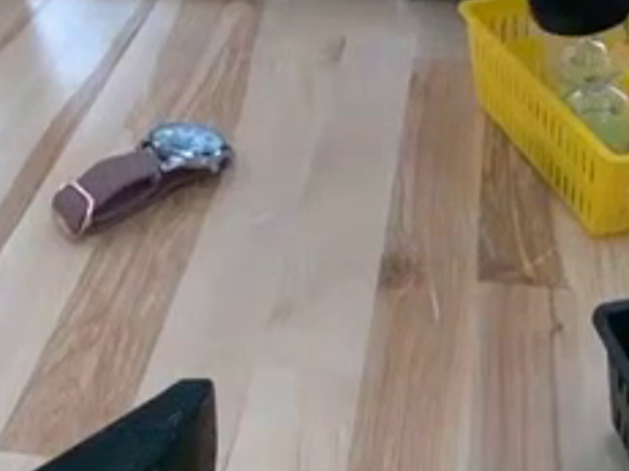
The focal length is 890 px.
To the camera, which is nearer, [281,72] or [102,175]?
[102,175]

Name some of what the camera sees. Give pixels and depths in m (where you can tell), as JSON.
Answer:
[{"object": "brown-strapped watch", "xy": [137, 183], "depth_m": 0.429}, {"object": "clear jar", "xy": [586, 69]}]

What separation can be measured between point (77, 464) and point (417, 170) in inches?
15.25

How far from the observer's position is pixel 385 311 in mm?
381

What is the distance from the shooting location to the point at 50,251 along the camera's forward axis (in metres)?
0.42

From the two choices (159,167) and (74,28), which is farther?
(74,28)

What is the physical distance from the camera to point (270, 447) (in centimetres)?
33.1

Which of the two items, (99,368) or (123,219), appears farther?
(123,219)

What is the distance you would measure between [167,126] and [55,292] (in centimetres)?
10.7

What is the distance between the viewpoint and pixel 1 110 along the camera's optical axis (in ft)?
1.68

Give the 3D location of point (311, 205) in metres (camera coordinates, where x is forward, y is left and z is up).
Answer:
(0.437, 0.001, 0.014)

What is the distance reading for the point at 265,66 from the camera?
21.14 inches

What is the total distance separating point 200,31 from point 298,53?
70 mm

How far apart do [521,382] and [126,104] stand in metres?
0.28

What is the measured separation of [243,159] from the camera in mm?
468

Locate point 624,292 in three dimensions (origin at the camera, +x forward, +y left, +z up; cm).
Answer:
(38.4, -13.7, -2.5)

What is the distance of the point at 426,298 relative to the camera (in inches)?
15.20

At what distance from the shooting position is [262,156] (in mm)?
470
